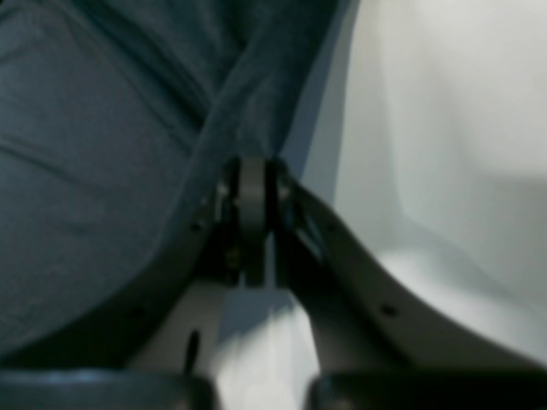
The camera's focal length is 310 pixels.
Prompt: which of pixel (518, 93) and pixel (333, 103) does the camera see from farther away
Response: Pixel (333, 103)

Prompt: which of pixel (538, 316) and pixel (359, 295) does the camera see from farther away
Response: Pixel (538, 316)

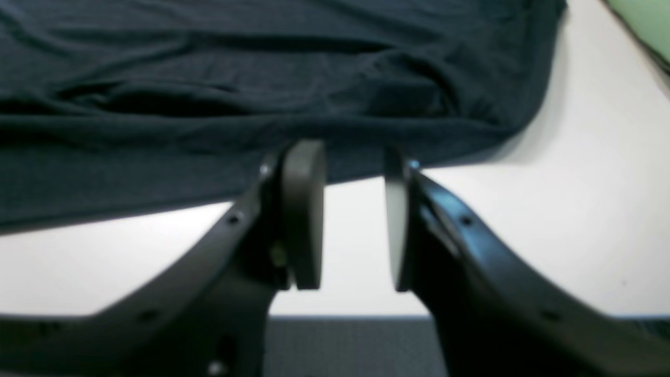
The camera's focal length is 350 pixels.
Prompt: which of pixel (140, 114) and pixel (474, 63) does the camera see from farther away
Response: Pixel (474, 63)

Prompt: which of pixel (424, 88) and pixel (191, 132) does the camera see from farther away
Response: Pixel (424, 88)

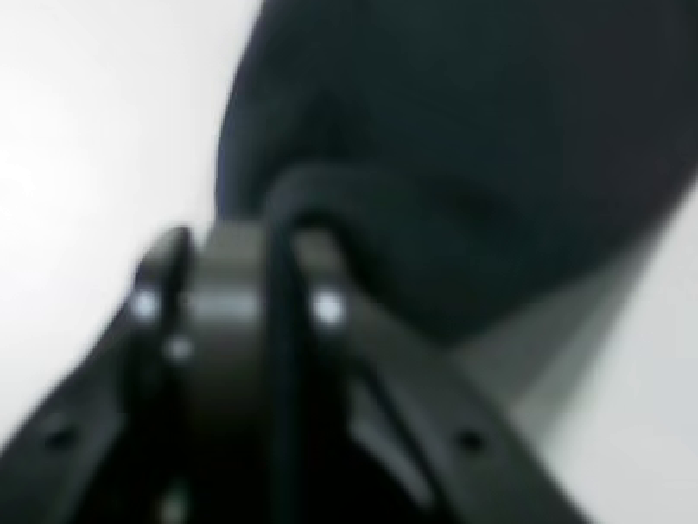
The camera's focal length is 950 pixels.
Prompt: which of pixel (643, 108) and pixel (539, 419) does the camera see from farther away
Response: Pixel (643, 108)

